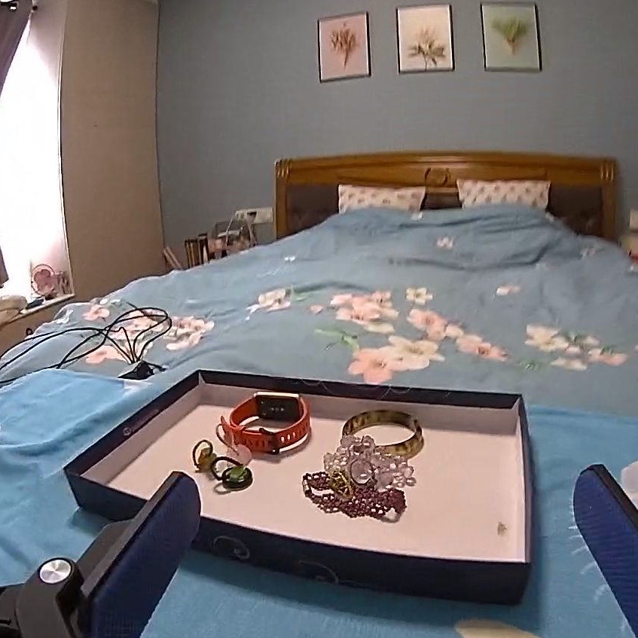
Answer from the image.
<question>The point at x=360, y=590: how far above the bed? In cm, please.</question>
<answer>Its height is 0.0 cm.</answer>
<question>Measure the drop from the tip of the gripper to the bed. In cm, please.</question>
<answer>The drop is 11.5 cm.</answer>
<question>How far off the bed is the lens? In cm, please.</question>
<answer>It's 19.6 cm up.</answer>
